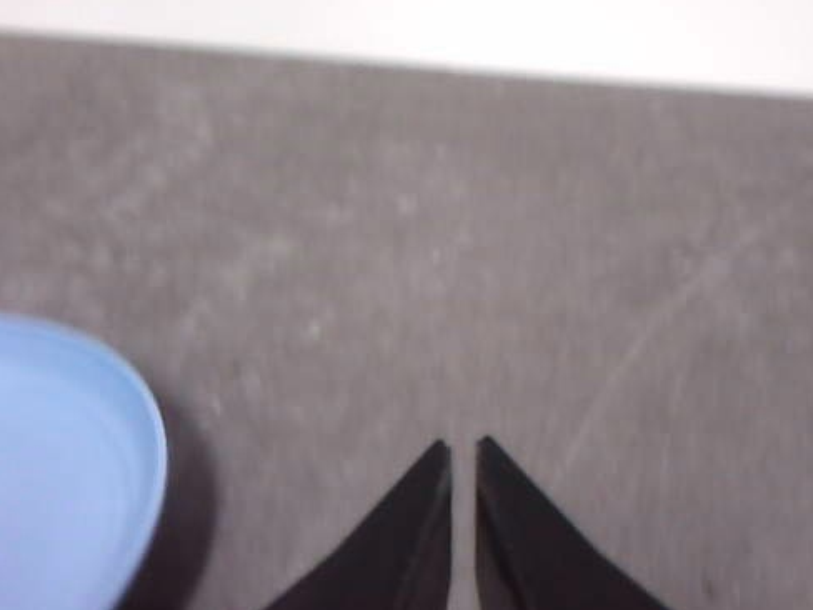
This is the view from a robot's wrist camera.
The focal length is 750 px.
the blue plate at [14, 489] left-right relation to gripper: left
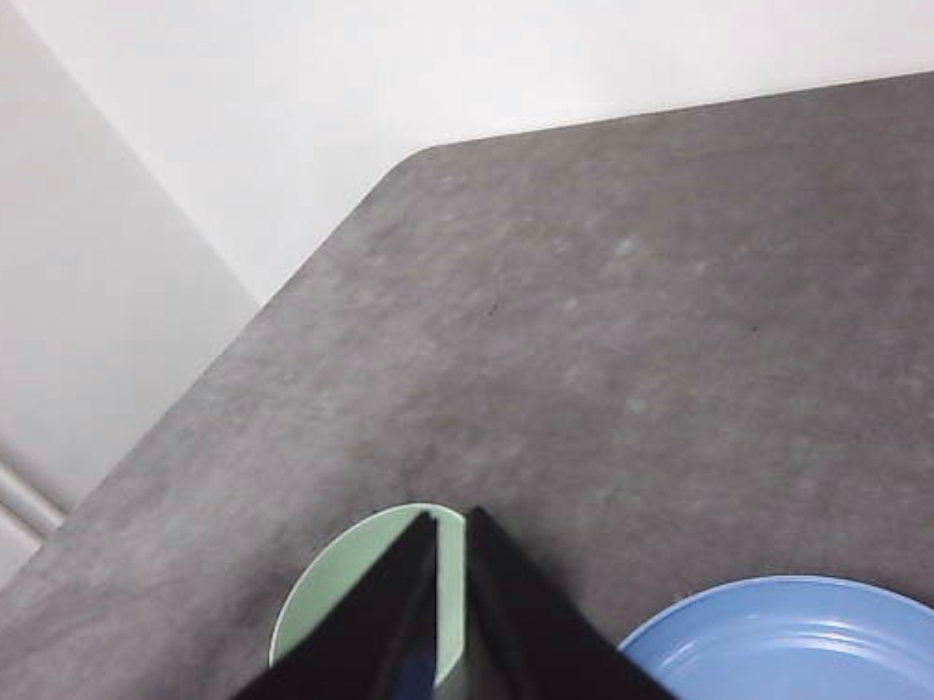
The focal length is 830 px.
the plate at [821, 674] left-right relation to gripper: right
